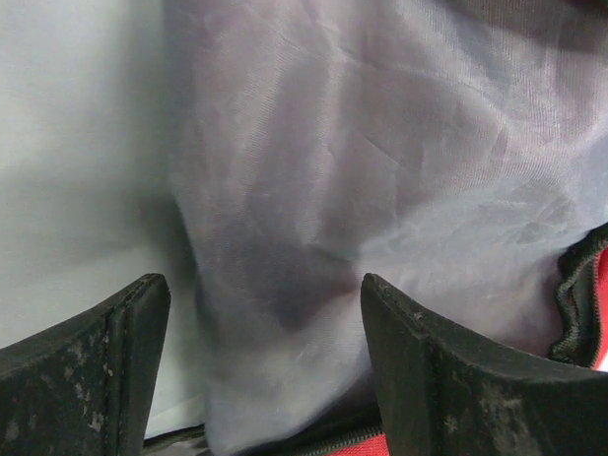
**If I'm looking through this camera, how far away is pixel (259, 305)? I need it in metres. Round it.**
Approximately 0.14 metres.

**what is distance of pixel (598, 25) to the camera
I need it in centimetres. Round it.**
It's roughly 11 centimetres from the lens.

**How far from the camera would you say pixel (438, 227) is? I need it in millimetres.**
The depth is 140 millimetres.

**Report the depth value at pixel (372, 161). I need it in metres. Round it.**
0.12 metres from the camera.

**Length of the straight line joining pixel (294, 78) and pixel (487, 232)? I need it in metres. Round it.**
It's about 0.09 metres.

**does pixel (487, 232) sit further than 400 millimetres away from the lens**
Nope.

